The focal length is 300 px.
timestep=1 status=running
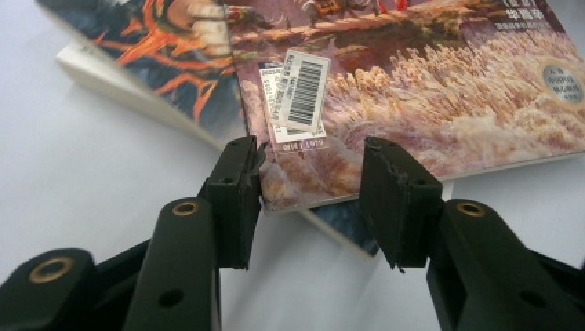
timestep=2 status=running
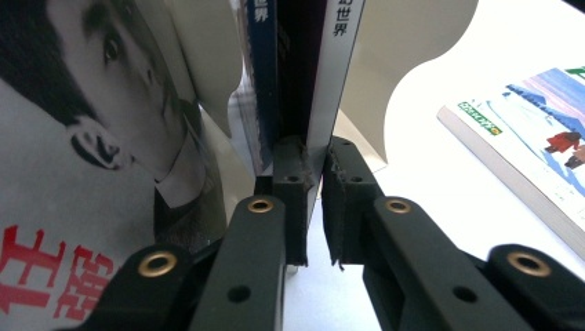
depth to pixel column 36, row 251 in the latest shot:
0.076 m
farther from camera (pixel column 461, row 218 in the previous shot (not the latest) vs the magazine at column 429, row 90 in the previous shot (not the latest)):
the magazine at column 429, row 90 in the previous shot (not the latest)
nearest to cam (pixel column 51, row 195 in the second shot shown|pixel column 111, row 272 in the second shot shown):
pixel column 51, row 195 in the second shot shown
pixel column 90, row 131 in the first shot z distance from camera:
0.141 m
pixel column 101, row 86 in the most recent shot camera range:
0.108 m
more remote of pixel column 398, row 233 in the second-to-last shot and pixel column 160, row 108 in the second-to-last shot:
pixel column 160, row 108 in the second-to-last shot
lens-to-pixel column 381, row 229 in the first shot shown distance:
0.087 m
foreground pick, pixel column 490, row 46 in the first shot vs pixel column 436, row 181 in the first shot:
pixel column 436, row 181 in the first shot
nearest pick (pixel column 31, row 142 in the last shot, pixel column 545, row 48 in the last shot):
pixel column 31, row 142 in the last shot
